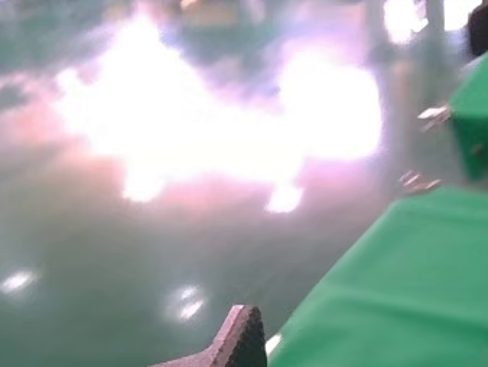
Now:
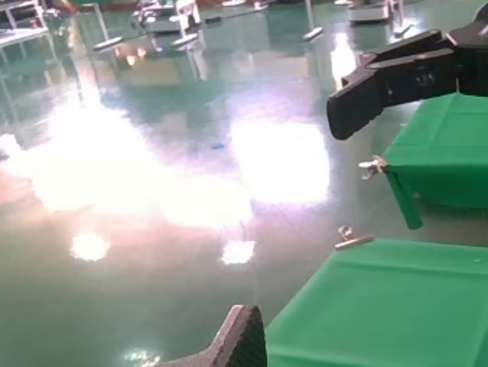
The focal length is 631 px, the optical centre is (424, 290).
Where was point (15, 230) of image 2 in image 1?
[74, 165]
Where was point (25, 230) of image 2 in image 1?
[83, 166]
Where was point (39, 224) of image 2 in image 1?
[97, 161]
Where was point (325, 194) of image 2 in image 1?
[380, 144]
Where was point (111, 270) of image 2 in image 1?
[167, 209]
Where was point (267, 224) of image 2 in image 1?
[321, 171]
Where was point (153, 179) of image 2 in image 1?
[209, 122]
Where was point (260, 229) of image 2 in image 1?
[314, 175]
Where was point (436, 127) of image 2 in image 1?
out of view
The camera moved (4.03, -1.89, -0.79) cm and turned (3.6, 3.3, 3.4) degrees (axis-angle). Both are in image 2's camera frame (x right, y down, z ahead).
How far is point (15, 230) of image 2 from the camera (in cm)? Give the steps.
Match in image 1: (74, 165)
Lens distortion: too large to triangulate
Depth by eye ≈ 207.1 cm
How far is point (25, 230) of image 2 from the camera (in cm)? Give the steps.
Match in image 1: (83, 166)
Lens distortion: small
With the camera's turn undone = (83, 166) rotated by (-3.6, -3.3, -3.4) degrees = (32, 225)
Disparity in x = 32 − 25 = 7 px, too small to triangulate
Depth by eye ≈ 207.0 cm
